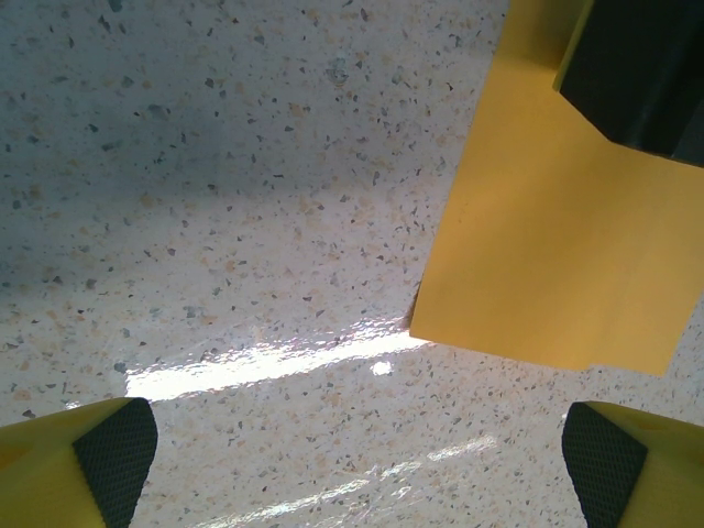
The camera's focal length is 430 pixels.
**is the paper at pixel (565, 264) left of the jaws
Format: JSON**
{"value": false}

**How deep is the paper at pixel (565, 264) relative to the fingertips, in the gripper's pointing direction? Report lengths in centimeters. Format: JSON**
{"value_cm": 11.2}

